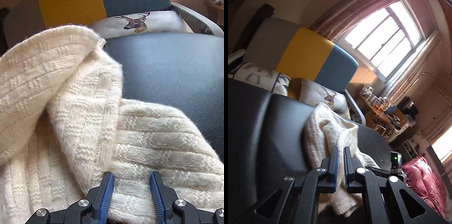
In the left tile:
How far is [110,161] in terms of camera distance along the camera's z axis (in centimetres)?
11.5

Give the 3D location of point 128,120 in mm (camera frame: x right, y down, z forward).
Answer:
(16, 8, 138)

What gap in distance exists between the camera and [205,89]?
0.544 feet

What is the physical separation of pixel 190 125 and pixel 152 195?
0.068 m

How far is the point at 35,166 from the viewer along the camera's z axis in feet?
0.433

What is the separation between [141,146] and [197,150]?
0.155 ft

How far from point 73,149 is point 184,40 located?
0.316 metres

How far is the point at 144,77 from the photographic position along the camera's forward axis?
0.205 m

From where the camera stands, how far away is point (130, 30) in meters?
0.560

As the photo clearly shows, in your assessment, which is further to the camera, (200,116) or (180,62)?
(180,62)

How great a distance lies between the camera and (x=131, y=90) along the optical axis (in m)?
0.193

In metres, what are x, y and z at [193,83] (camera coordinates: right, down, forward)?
(0.113, -0.046, 0.178)

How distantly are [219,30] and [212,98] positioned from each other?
420mm

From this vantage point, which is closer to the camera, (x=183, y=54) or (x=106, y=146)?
(x=106, y=146)

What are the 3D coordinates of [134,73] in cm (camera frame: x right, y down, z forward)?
(3.3, -6.1, 21.6)

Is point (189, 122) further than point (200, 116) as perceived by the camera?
No

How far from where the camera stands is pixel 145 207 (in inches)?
3.24

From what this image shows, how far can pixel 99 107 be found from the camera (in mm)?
143

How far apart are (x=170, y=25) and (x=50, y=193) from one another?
704mm

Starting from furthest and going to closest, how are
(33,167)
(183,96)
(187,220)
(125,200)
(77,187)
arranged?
(183,96) → (33,167) → (77,187) → (125,200) → (187,220)

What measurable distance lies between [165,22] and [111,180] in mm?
680

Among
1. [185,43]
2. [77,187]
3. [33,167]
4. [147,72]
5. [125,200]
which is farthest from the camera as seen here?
[185,43]

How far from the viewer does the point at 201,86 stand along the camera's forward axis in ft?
0.562
